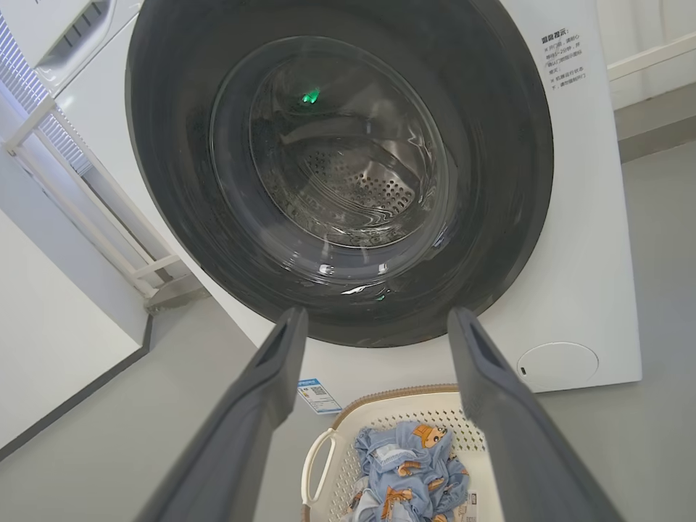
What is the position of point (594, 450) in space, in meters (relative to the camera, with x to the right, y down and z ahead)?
(0.323, 0.250, 0.439)

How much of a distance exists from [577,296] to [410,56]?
32.6 cm

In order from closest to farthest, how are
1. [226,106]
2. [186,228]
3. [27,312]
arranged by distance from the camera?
[226,106], [186,228], [27,312]

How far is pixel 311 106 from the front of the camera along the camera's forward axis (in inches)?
15.30

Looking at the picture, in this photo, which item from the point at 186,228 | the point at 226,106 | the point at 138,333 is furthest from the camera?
the point at 138,333

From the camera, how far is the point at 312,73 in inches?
14.08

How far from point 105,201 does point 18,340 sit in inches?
25.47

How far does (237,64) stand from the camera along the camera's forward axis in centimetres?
35.6

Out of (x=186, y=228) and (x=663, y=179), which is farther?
(x=663, y=179)

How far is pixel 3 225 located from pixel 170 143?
1214mm

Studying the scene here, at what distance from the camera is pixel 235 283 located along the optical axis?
505mm

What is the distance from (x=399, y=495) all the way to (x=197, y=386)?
0.828 m

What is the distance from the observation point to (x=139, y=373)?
4.457 ft

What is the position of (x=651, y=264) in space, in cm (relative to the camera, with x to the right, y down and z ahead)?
(57.3, 0.8, 62.8)

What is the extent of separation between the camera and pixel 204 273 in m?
0.549

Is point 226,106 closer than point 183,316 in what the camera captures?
Yes

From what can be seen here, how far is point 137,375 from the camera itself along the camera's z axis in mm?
1361

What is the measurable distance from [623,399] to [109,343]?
1648mm

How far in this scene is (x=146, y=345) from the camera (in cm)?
152.6

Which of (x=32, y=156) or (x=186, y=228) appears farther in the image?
(x=32, y=156)

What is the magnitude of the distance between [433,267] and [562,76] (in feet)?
0.722

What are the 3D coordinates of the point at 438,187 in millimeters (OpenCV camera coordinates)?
(100, -81, 386)

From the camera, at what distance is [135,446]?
3.203ft
